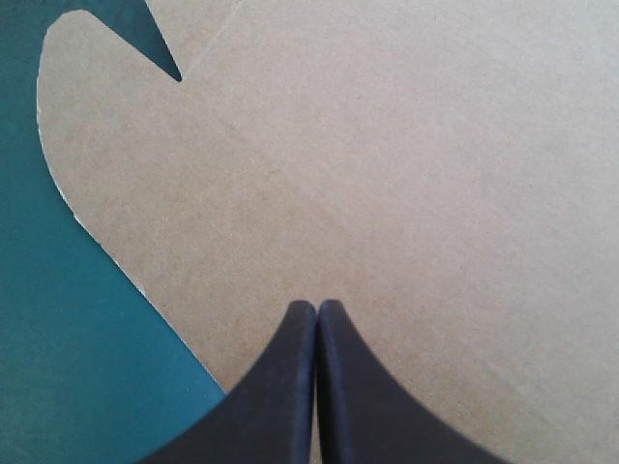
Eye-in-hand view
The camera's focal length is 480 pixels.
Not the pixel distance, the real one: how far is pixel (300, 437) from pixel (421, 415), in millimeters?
Around 19 millimeters, point to point.
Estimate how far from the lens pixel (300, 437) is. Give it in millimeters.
It's about 65 millimeters away.
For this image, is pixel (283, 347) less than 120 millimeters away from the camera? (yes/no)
yes
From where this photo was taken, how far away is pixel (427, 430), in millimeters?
67 millimeters, roughly.
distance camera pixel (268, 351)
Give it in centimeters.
Roughly 9.2 centimeters.
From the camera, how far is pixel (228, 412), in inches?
Looks like 2.8 inches.
